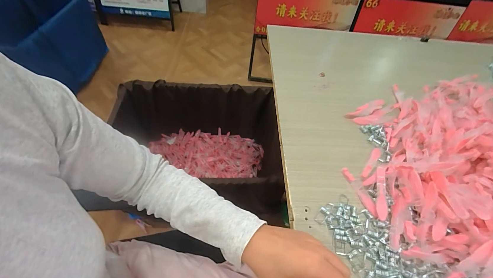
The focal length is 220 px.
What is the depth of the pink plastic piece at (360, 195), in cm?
32.4
